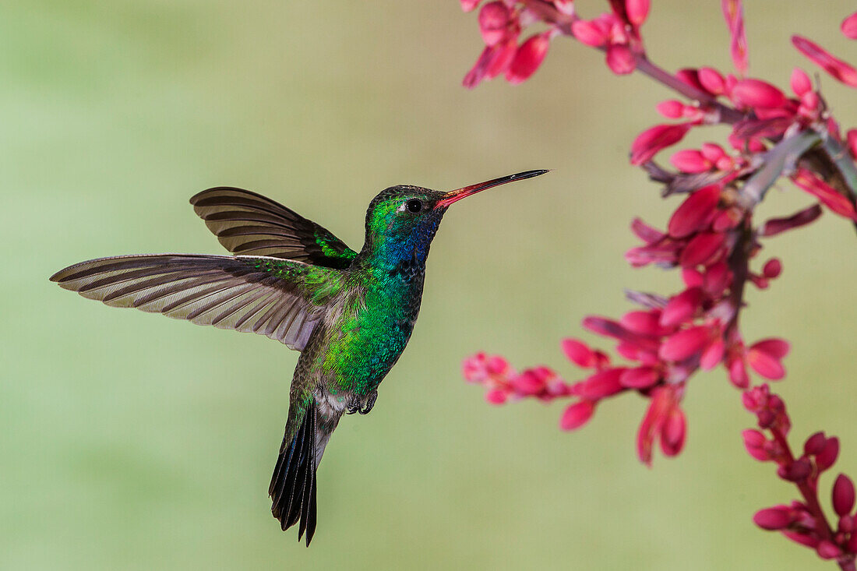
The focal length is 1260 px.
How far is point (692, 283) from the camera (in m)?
0.136
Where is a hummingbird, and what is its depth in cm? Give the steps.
Location: (294, 304)
Opposite edges: (51, 280), (417, 310)
Span in the image = √((417 − 51)² + (310 − 280)²) = 367 px
True span ≈ 6.7 cm
Distance = focal length × true span / span in the image = 1260 × 6.7 / 367 = 23.0 cm
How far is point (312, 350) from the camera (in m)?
0.234
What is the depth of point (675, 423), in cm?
13.4
